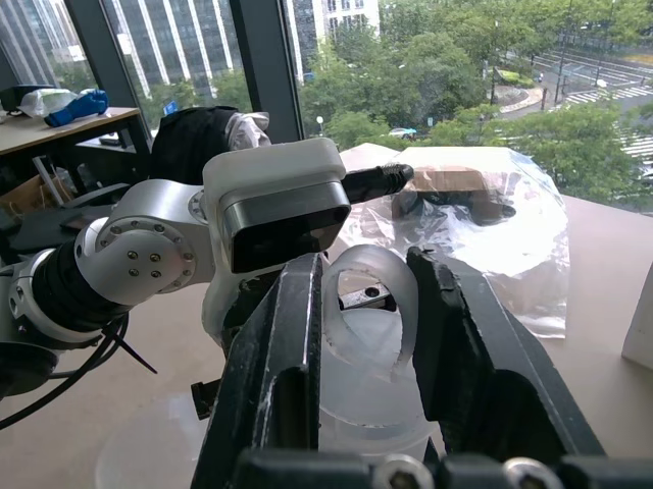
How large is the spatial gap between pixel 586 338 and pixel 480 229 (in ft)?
0.561

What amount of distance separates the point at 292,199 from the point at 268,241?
1.7 cm

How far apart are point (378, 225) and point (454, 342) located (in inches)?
18.18

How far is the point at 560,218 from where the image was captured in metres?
0.482

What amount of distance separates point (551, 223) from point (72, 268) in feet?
1.568

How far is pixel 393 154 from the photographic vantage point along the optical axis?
81.3 cm

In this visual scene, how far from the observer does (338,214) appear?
5.45 inches

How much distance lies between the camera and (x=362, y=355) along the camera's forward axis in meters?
0.107

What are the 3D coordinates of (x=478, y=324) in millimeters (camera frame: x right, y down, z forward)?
(26, 12, 66)

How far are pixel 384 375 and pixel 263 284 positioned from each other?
0.076 m

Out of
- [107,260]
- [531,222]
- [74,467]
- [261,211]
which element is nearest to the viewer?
[261,211]

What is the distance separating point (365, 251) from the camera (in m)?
0.098

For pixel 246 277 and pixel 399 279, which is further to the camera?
pixel 246 277

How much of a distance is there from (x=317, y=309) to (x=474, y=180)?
0.499m

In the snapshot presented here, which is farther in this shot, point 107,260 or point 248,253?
point 107,260

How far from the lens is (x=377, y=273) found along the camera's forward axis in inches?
3.72

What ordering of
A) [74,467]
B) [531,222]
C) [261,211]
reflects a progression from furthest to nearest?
[531,222]
[74,467]
[261,211]

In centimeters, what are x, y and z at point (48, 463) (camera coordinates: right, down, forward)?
(-21.3, 16.9, 32.4)

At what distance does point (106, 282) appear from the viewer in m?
0.232

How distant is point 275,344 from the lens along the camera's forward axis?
0.064 m

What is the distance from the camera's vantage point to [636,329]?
1.039 ft

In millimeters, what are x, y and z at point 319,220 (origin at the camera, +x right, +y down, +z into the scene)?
(0, -9, 138)

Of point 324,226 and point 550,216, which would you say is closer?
point 324,226
